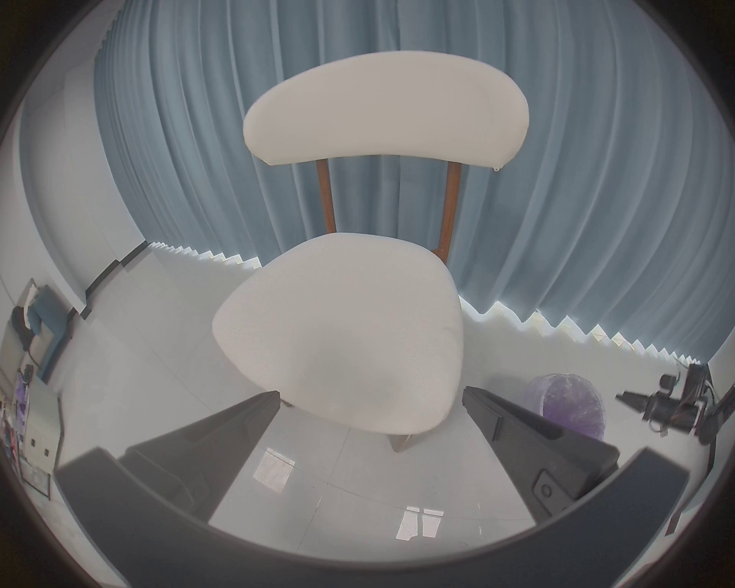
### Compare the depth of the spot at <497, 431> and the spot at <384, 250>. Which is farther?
The spot at <384, 250> is the more distant one.

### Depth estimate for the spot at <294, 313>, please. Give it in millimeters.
296 millimeters.

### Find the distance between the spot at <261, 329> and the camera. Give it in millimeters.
About 277 millimeters.

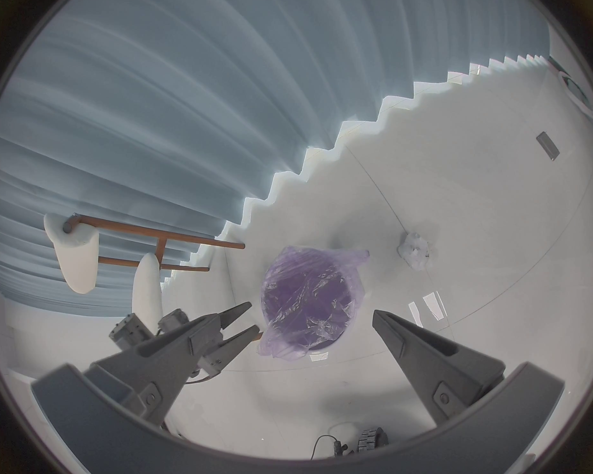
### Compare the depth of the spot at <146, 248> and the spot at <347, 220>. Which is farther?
The spot at <146, 248> is the more distant one.

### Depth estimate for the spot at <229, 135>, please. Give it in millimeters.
521 millimeters.

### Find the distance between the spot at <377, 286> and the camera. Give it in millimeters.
About 475 millimeters.

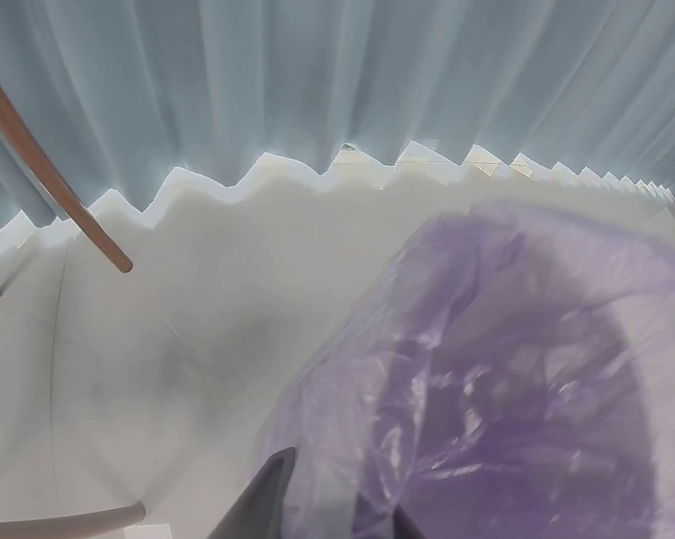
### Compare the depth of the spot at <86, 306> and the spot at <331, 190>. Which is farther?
The spot at <331, 190> is the more distant one.

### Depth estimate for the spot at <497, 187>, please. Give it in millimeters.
794 millimeters.

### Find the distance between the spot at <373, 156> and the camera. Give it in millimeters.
About 685 millimeters.

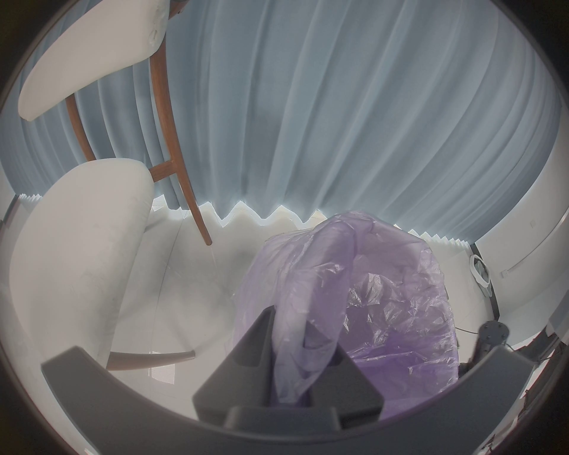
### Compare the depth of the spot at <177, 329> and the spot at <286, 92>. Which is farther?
The spot at <177, 329> is the more distant one.

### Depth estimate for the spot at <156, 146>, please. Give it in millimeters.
380 millimeters.

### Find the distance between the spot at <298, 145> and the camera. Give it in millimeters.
About 528 millimeters.

